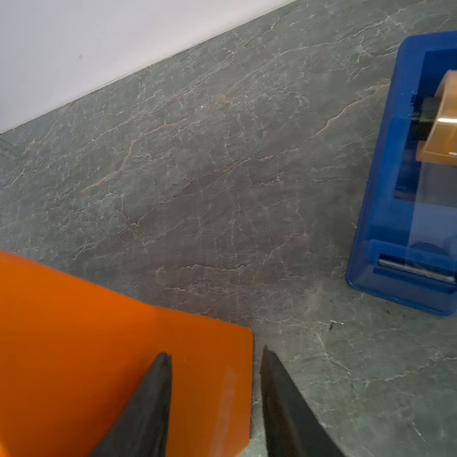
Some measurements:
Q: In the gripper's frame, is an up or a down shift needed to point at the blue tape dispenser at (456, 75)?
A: up
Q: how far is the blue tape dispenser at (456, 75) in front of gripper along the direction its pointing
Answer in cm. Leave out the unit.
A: 8.6
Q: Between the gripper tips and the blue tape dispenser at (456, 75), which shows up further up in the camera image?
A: the blue tape dispenser at (456, 75)
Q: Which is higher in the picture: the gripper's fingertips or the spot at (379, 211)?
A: the spot at (379, 211)
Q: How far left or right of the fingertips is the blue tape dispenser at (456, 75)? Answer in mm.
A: 126 right
